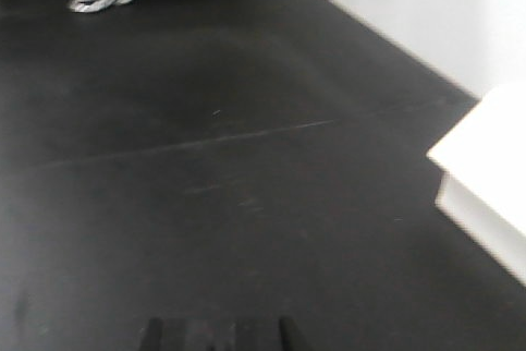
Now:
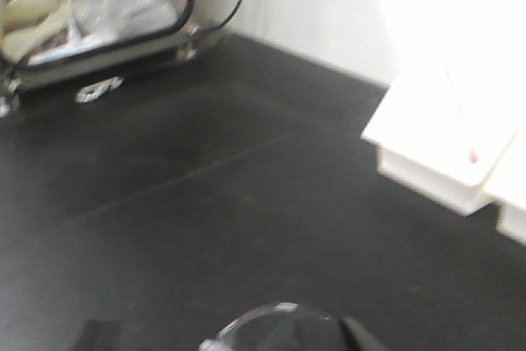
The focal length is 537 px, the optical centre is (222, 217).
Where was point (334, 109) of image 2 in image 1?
[390, 102]
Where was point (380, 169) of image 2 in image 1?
[439, 203]
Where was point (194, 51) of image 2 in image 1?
out of view
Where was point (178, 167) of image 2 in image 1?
[172, 131]
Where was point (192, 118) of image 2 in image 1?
[208, 68]
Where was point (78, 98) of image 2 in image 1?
[73, 6]
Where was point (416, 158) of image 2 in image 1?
[502, 209]
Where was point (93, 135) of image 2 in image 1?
[76, 60]
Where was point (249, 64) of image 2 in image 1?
[296, 17]
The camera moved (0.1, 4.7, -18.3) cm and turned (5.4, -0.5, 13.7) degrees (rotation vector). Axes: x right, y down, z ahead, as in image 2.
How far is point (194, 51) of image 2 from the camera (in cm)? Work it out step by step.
In image 1: out of view, so can't triangulate
Estimated depth ≈ 111.9 cm
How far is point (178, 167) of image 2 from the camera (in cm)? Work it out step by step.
In image 1: (172, 131)
Lens distortion: small
Corrected for the turn = (172, 131) rotated by (-5.4, 0.5, -13.7) degrees = (164, 195)
Shift in y = 195 - 167 = 28 px
Pixels from centre = 195 - 217 = -22 px
Depth = (focal length · move down - pixels from centre · move ahead) / shift = (537 · 4.7 - (-22) · (-18.3)) / 28 = (2523.9 - 402.6) / 28 = 2121.3 / 28 = 75.8 cm
